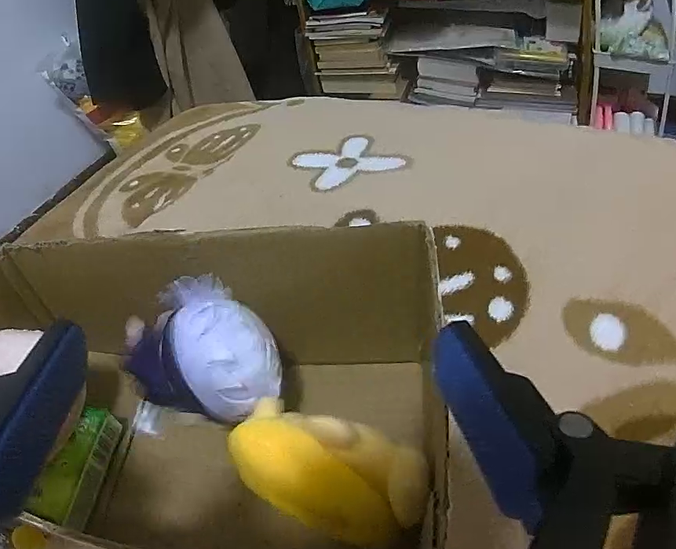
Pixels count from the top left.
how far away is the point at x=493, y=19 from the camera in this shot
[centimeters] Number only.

97.1

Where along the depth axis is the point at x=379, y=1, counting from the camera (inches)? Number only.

38.8

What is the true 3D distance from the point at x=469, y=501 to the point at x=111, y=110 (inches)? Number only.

46.3

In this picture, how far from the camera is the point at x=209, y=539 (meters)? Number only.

0.219

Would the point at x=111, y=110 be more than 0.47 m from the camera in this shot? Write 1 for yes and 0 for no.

1

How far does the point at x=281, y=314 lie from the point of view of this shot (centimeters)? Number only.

25.4

